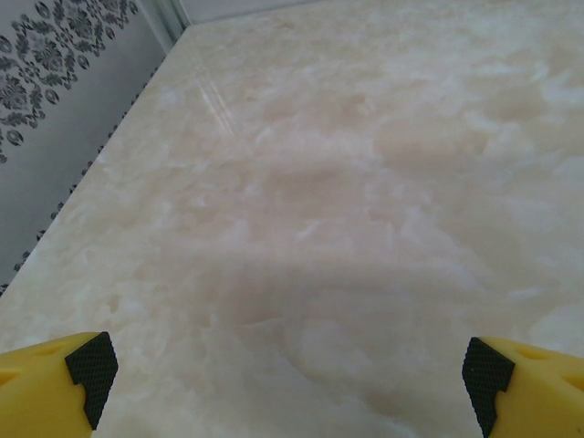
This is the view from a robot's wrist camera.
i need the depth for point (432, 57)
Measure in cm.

Roughly 28.9 cm

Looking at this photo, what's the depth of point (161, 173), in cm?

Roughly 30.1 cm

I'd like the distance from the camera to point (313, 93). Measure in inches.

Roughly 12.1 in

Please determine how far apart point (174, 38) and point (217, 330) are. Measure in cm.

Roughly 44.3 cm

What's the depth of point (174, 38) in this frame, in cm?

Roughly 49.3 cm

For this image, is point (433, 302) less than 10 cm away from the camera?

No

